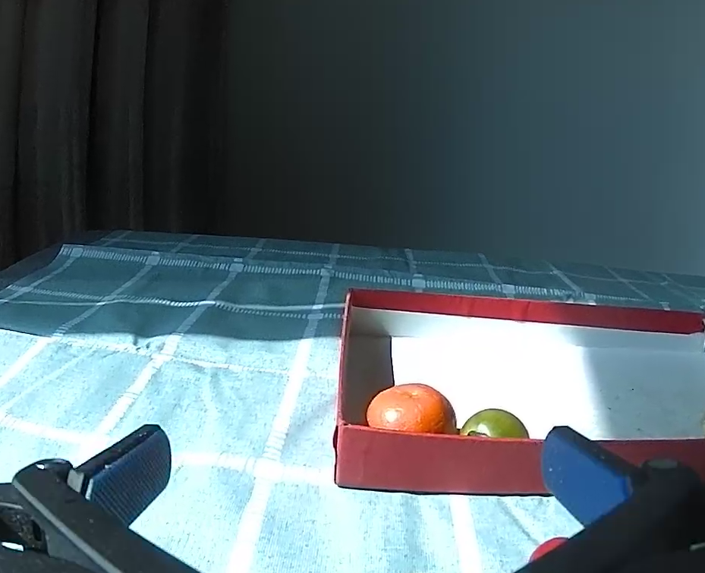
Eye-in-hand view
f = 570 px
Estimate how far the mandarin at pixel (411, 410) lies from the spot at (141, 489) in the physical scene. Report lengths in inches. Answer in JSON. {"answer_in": 6.3}
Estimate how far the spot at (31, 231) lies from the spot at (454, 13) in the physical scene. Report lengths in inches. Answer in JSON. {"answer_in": 38.1}
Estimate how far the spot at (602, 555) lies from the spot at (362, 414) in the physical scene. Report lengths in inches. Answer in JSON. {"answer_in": 9.5}
